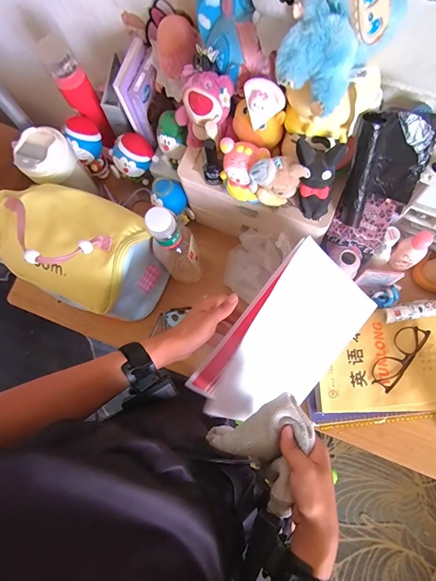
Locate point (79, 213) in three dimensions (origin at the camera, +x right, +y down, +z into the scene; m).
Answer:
(-0.212, -0.114, 0.560)

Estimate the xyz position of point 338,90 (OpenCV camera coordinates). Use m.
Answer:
(0.136, -0.217, 0.385)

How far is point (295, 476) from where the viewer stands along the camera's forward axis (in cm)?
32.0

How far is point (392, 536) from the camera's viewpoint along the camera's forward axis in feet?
3.623

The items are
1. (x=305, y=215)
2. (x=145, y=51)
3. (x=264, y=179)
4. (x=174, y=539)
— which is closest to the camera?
(x=174, y=539)

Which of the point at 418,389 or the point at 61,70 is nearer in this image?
the point at 418,389

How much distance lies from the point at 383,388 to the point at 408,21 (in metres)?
0.520

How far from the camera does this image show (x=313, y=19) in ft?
1.204

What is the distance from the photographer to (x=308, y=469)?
1.043 ft

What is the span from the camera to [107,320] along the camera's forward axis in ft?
2.238

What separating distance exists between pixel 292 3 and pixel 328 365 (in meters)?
0.480

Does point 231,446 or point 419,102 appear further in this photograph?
point 419,102

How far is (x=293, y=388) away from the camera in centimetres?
54.5

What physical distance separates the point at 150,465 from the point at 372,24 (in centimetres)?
49.6

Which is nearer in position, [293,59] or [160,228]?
[293,59]

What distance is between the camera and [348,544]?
113.0cm

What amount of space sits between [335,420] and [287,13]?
0.577 meters

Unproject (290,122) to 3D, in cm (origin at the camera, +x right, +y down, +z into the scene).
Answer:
(10.0, -21.8, 46.2)

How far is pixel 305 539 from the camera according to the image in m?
0.296

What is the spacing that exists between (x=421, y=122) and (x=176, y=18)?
1.228 feet

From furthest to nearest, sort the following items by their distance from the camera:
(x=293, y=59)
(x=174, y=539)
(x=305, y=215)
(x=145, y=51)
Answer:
(x=145, y=51)
(x=305, y=215)
(x=293, y=59)
(x=174, y=539)

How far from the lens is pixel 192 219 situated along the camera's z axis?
2.195 ft

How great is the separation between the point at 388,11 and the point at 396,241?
12.76 inches
